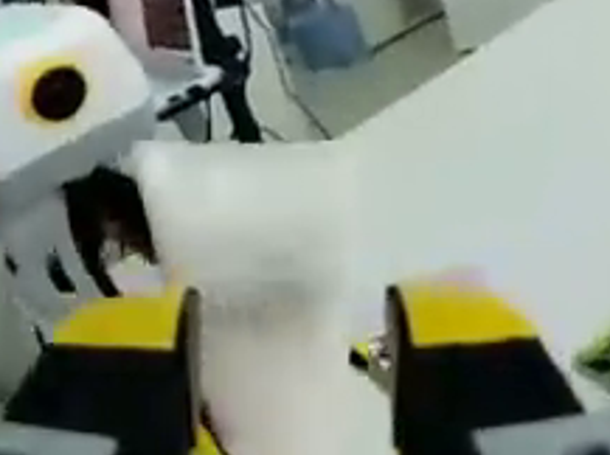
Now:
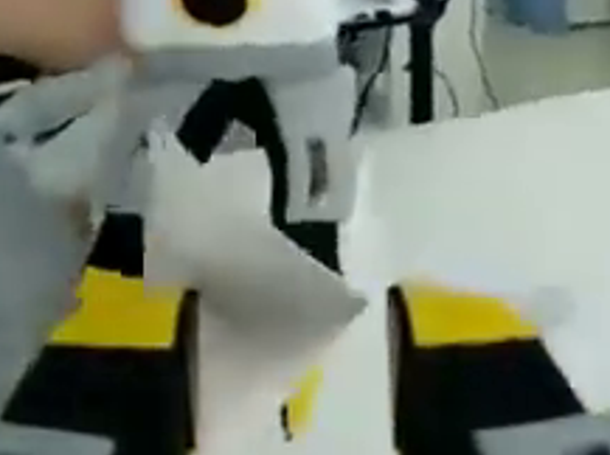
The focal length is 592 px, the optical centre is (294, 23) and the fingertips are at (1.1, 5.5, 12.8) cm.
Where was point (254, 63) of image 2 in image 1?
[108, 143]
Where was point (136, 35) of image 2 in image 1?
out of view
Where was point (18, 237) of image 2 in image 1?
out of view
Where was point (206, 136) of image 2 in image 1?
[82, 235]
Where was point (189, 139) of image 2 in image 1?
[79, 237]
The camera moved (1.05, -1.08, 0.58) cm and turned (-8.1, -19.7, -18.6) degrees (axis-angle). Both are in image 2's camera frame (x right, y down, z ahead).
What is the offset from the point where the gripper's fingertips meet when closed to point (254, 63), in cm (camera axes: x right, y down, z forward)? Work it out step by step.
Same point in image 1: (108, 143)
Lens distortion: too large to triangulate
Depth by eye ≈ 20.8 cm
Right of the camera = (x - centre x) * depth / focal length = (254 - 294) * 20.8 / 592 = -1.4 cm
Down from the camera = (y - centre y) * depth / focal length = (63 - 23) * 20.8 / 592 = 1.4 cm
From the fingertips = (right, down, depth) - fingertips = (-1.4, 1.4, 20.8) - (1.1, 5.5, 12.8) = (-2.5, -4.1, 8.0) cm
Would closing now pinch that exact spot? no
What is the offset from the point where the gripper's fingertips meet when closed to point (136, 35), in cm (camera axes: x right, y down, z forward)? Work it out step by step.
Same point in image 1: out of view, so can't triangulate
Depth by eye ≈ 20.4 cm
Right of the camera ≈ -5.6 cm
Down from the camera ≈ 0.4 cm
From the fingertips = (right, down, depth) - fingertips = (-5.6, 0.4, 20.4) - (1.1, 5.5, 12.8) = (-6.7, -5.1, 7.6) cm
Would closing now pinch that exact spot? no
